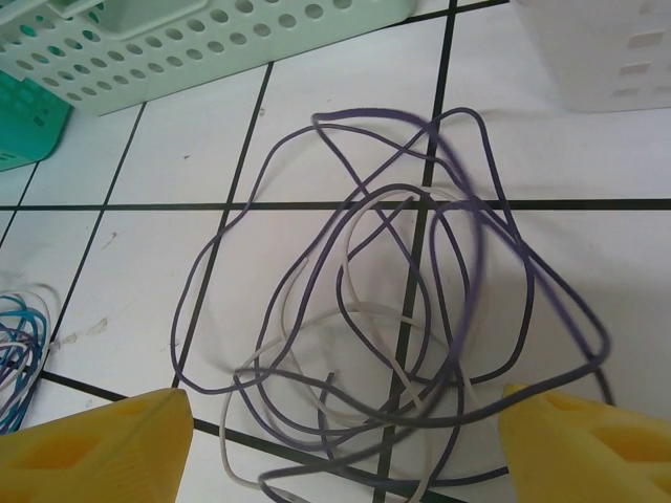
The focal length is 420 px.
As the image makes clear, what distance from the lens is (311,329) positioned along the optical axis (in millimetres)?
164

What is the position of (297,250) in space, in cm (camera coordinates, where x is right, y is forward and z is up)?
(-1.7, 18.1, 0.2)

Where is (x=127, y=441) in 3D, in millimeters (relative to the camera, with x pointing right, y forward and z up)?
(-35, 69, -31)

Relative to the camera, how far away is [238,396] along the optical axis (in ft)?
0.55

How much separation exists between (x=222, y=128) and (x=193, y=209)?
50mm

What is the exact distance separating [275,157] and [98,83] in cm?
14.0

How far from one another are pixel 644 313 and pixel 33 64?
0.32 meters

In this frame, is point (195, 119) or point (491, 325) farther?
point (195, 119)

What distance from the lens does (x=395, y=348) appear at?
0.15 meters

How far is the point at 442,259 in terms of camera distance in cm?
15.2

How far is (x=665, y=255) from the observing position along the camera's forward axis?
0.12 m

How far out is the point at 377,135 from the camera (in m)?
0.18

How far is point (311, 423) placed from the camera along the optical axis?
15.1 cm

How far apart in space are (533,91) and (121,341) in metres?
0.22

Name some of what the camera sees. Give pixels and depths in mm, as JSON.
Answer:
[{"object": "pale green basket", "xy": [210, 42], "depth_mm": 219}, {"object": "teal basket", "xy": [26, 115], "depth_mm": 277}, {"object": "white basket", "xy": [599, 52], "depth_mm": 117}]

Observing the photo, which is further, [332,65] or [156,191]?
[156,191]

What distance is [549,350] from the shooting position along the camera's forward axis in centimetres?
12.7

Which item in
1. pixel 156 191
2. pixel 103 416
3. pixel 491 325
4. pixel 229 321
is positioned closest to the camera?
pixel 103 416
